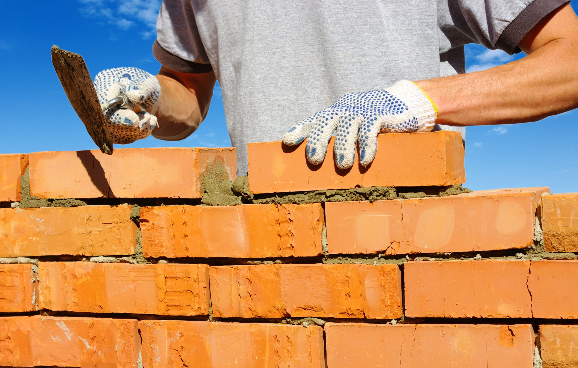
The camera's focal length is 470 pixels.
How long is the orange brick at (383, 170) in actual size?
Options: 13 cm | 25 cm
25 cm
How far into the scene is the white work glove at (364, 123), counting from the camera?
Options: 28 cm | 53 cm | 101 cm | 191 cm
53 cm
